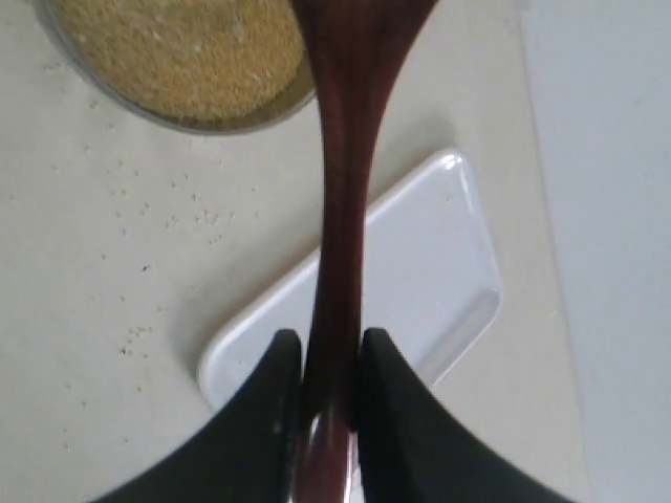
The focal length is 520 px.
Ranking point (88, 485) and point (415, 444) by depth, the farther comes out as point (88, 485).
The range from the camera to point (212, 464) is 6.7 cm.
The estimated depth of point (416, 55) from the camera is 36.1 cm.
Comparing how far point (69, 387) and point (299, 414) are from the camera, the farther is point (69, 387).
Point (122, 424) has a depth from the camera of 29.1 cm.
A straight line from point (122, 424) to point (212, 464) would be 25.9 cm long.
